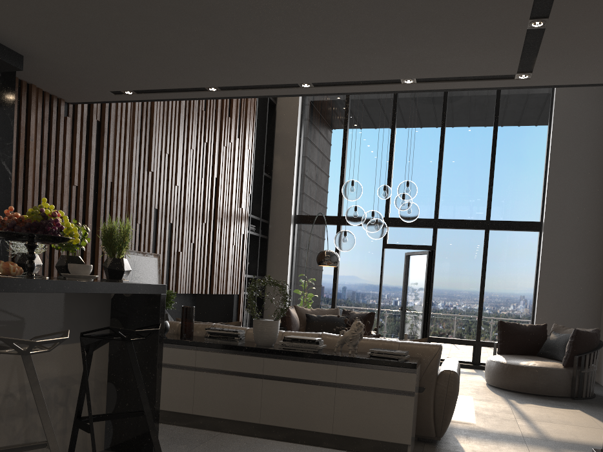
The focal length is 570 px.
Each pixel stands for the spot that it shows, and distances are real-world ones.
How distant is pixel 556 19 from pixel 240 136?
609 cm

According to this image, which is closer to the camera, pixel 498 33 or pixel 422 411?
pixel 498 33

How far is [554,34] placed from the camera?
10.8ft

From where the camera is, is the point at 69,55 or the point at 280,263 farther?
the point at 280,263

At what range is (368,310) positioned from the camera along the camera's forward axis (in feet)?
33.4

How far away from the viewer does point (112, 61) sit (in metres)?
4.09

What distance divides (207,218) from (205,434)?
15.3 ft

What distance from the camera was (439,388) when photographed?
4252 millimetres

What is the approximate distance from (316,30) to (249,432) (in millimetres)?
2844

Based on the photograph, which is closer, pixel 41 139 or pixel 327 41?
pixel 327 41

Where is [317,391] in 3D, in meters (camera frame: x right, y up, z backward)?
(0.12, -1.23, -4.08)

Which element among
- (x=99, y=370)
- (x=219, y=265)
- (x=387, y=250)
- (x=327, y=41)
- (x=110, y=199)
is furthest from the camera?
(x=387, y=250)

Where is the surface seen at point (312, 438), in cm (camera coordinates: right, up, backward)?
(9, -159, -407)

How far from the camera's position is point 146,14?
11.1 ft

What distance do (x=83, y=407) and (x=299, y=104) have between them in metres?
8.66

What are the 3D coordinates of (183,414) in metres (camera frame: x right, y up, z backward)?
(-0.95, -1.51, -4.38)

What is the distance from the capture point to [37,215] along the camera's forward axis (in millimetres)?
2589

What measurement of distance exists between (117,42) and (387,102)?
7368mm

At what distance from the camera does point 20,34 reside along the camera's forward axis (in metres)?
3.75

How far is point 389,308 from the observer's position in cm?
2742

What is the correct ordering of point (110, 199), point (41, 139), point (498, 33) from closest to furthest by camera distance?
point (498, 33) < point (41, 139) < point (110, 199)

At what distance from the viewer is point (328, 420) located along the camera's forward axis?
13.2 ft

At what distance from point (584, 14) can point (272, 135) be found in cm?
797
